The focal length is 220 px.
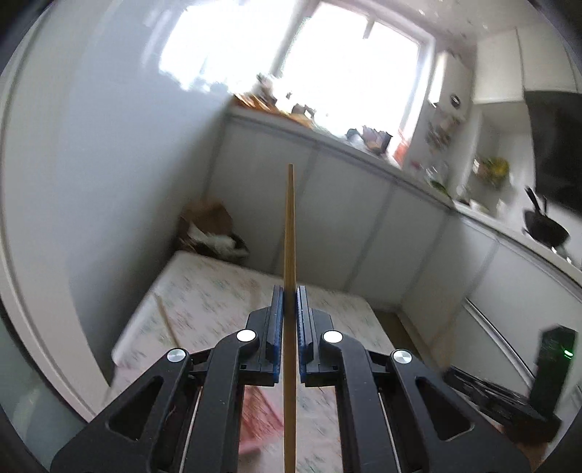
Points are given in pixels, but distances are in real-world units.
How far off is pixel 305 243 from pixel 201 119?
68.0 cm

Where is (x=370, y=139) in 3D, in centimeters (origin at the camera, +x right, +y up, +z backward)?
(53.1, 67.2, -135.0)

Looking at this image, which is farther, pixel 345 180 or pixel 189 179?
pixel 345 180

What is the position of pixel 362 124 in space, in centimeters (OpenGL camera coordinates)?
(51.7, 82.7, -142.6)

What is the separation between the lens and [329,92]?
1.367m

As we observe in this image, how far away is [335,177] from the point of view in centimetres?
92.4

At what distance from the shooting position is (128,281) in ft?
1.471

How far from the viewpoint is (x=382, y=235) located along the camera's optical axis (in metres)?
1.029

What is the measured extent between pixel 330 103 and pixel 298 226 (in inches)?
40.63

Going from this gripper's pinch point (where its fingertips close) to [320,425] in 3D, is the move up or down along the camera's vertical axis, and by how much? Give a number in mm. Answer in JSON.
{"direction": "down", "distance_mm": 258}

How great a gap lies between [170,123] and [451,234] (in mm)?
1254

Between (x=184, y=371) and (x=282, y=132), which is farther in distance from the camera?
(x=282, y=132)

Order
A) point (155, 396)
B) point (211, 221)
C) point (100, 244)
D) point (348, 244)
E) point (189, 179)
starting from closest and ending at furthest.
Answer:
1. point (155, 396)
2. point (100, 244)
3. point (189, 179)
4. point (211, 221)
5. point (348, 244)

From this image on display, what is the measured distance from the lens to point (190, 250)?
645 millimetres

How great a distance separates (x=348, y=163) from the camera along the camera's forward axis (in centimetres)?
90.3

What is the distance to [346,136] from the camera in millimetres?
1387

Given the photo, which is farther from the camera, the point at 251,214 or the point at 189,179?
the point at 251,214

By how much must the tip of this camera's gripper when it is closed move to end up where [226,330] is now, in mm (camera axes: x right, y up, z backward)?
(-123, -139, -258)

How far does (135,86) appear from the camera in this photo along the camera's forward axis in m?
0.240

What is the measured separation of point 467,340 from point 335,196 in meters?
0.873

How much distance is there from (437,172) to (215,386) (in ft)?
5.524

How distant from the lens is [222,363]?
0.065 metres

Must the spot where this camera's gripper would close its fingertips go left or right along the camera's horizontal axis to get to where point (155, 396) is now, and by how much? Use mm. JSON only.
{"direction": "left", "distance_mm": 45}

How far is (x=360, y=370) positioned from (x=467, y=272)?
107.0 cm

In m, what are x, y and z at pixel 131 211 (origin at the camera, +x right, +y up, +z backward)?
(-0.351, 0.059, -0.399)

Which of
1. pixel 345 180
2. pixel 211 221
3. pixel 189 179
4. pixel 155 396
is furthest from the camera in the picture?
pixel 345 180

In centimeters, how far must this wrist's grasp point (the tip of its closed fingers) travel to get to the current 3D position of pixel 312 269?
95.8
